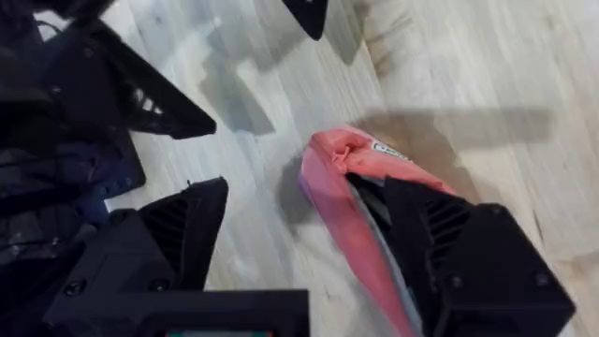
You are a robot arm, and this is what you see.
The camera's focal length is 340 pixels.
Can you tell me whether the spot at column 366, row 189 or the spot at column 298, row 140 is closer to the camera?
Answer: The spot at column 366, row 189 is the nearer one.
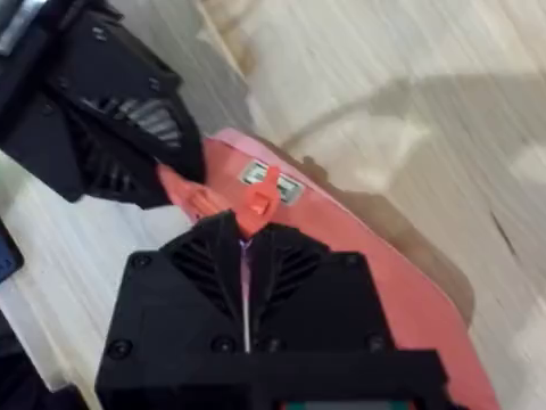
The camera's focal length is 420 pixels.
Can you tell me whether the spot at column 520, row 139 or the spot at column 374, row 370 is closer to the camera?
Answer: The spot at column 374, row 370 is the nearer one.
